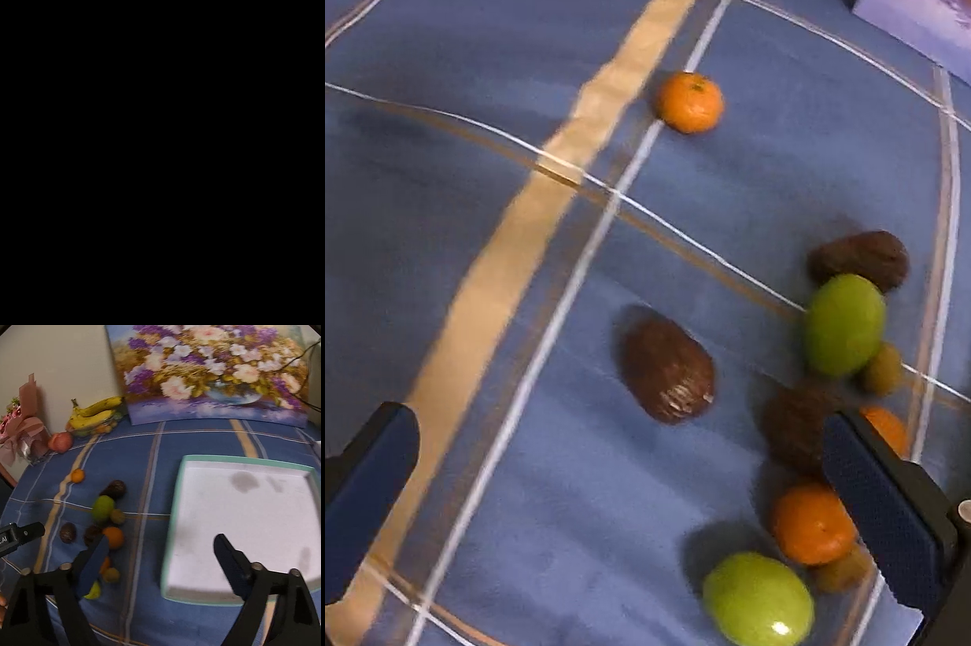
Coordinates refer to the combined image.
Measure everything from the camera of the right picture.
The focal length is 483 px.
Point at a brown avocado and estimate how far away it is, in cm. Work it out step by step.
Position in the image: (670, 370)
Endpoints: (634, 398), (694, 339)
Span in the image = sqrt((694 - 634)^2 + (398 - 339)^2) = 84 px
Physical span: about 3.3 cm
Distance = focal length * physical span / span in the image = 483 * 3.3 / 84 = 19.0 cm
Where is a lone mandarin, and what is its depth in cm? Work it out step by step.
Position in the image: (690, 101)
Endpoints: (657, 88), (719, 118)
Span in the image = sqrt((719 - 657)^2 + (118 - 88)^2) = 69 px
Physical span: about 3.6 cm
Distance = focal length * physical span / span in the image = 483 * 3.6 / 69 = 25.2 cm
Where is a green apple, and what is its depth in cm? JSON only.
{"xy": [844, 323], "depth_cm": 19.2}
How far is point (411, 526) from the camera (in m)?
0.16
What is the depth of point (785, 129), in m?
0.27
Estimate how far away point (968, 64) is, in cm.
31.5
